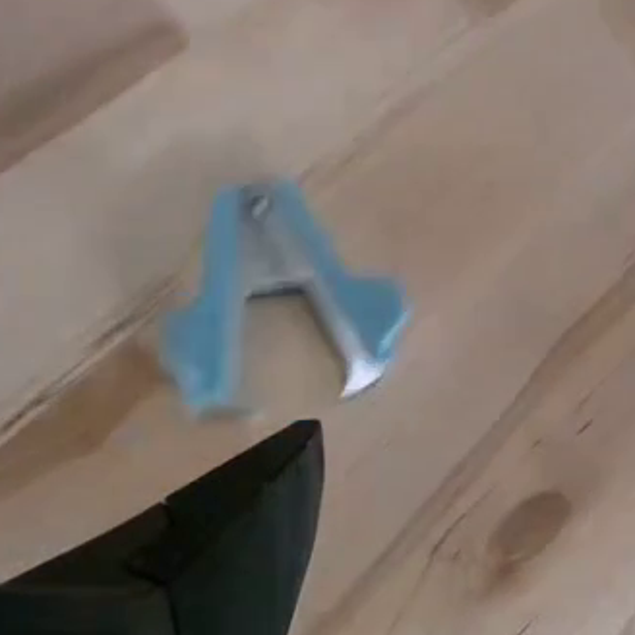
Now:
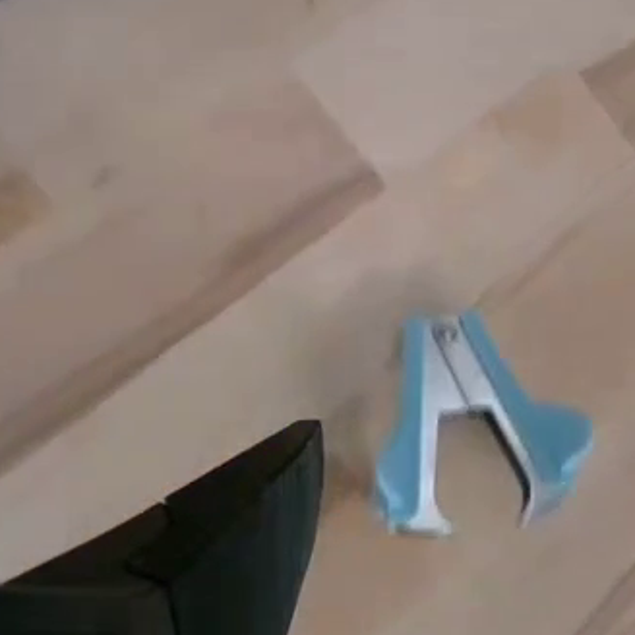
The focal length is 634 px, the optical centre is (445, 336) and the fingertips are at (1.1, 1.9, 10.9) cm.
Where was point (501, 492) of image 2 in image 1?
[315, 367]
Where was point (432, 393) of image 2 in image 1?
[241, 268]
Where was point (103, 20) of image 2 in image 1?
out of view
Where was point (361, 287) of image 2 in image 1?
[166, 153]
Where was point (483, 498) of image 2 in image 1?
[294, 373]
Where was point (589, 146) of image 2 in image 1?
[423, 11]
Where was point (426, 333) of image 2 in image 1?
[235, 202]
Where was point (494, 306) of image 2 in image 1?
[317, 181]
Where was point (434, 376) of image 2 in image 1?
[244, 251]
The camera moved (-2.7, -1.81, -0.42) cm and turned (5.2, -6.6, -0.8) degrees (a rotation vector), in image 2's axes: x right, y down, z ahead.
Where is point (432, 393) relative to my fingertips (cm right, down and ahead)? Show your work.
Match in image 1: (241, 268)
Lens distortion: small
Without the rotation = (241, 268) rotated by (-5.2, 6.6, 0.8) degrees = (321, 325)
Disparity in x = 321 - 432 = -111 px
Pixels from centre = 321 - 445 = -124 px
Depth = (focal length × move right - pixels from centre × move ahead) / disparity = (634 × (-2.7) - (-124) × (-0.42)) / (-111) = (-1711.8 - 52.08) / (-111) = -1763.88 / (-111) = 15.9 cm
Right of the camera = (x - centre x) × depth / focal length = (432 - 445) × 15.9 / 634 = -0.3 cm
Down from the camera = (y - centre y) × depth / focal length = (393 - 336) × 15.9 / 634 = 1.4 cm
Offset = (right, down, depth) - fingertips = (-0.3, 1.4, 15.9) - (1.1, 1.9, 10.9) = (-1.4, -0.5, 5.0) cm
Between the fingers? no
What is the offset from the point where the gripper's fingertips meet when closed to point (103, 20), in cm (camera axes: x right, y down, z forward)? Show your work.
Match in image 1: out of view, so can't triangulate
Depth ≈ 16.0 cm
Right of the camera ≈ -8.8 cm
Down from the camera ≈ -8.1 cm
Offset = (right, down, depth) - fingertips = (-8.8, -8.1, 16.0) - (1.1, 1.9, 10.9) = (-9.9, -10.0, 5.1) cm
Between the fingers? no
